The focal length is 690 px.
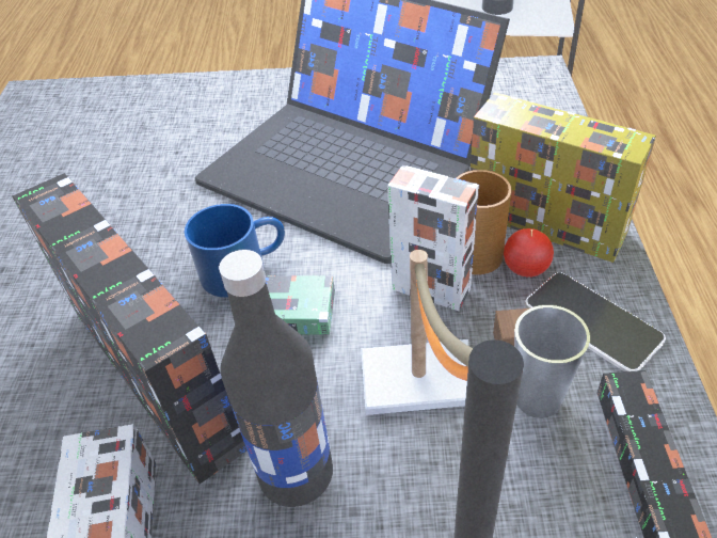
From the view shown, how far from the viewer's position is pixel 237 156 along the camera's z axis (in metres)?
1.072

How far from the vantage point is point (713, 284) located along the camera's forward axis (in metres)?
1.772

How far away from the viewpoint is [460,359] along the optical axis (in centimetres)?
36.0

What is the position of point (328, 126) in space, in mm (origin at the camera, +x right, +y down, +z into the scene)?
(-48, -229, 1112)

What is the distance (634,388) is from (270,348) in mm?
398

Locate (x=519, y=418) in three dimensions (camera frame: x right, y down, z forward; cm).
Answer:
(17.2, 16.1, 73.2)

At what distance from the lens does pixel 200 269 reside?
86.3cm

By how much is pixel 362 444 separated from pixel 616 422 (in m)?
0.262

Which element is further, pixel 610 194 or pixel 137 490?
pixel 610 194

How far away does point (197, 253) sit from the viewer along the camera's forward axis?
83.7 centimetres

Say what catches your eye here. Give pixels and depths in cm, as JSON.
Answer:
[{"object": "phone", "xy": [603, 322], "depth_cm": 80.4}, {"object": "mug", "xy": [224, 233], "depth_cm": 91.3}, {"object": "box", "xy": [137, 326], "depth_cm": 60.2}]

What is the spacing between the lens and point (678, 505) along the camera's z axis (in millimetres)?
615

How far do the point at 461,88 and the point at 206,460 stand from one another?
622 mm

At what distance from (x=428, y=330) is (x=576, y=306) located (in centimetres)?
32.6

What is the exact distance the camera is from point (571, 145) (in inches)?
31.56

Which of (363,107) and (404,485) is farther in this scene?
(363,107)

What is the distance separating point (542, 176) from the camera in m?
0.854

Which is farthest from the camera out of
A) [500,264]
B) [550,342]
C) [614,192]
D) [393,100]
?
[393,100]
